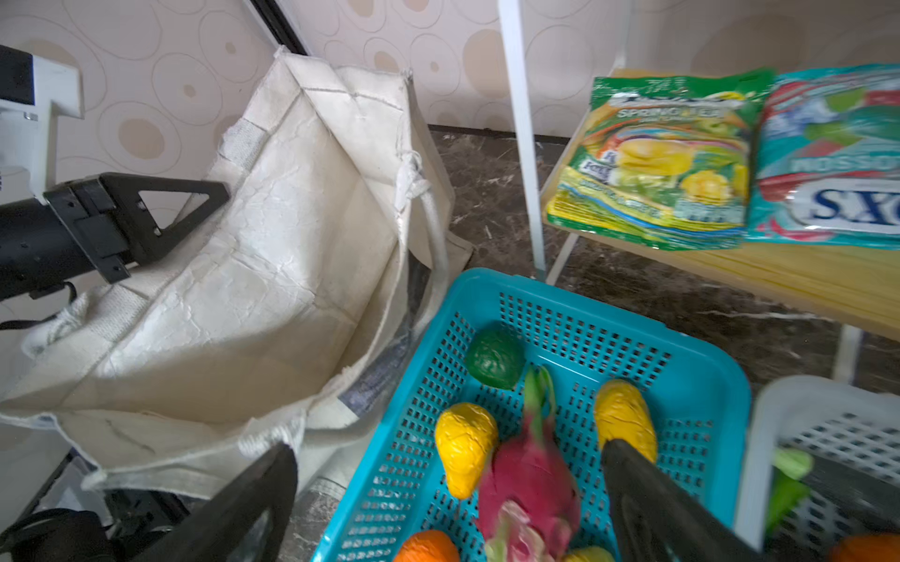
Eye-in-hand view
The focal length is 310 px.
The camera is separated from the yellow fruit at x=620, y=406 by 29.6 centimetres.
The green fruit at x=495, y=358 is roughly 6.1 centimetres across.
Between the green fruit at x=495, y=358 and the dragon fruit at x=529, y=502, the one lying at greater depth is the green fruit.
